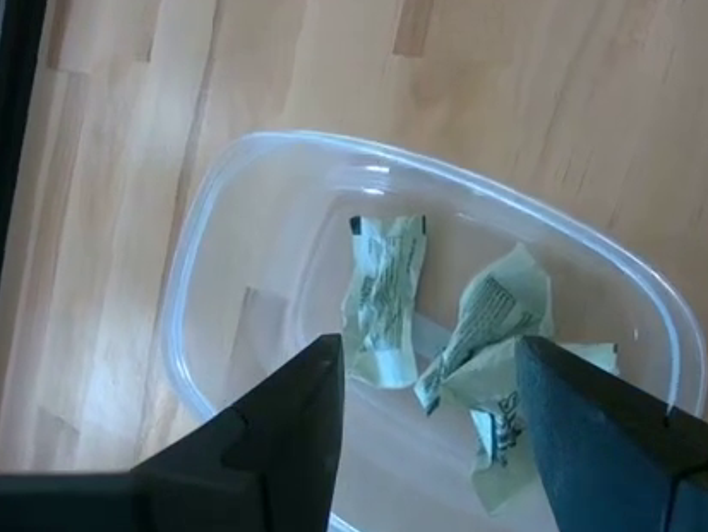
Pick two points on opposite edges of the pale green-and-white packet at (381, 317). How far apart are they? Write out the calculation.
True size: about 5.4 cm
Endpoints: (377, 385), (387, 220)
Size in the image = sqrt((387 - 377)^2 + (385 - 220)^2) = 165 px
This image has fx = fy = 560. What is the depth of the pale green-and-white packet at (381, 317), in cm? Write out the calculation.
Distance from the camera = focal length * true size / size in the image = 560 * 5.4 / 165 = 18.3 cm
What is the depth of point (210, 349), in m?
0.228
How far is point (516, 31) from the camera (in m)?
0.171
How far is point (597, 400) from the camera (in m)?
0.076
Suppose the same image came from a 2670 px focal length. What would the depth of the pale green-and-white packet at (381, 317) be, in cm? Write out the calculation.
Distance from the camera = focal length * true size / size in the image = 2670 * 5.4 / 165 = 87.4 cm
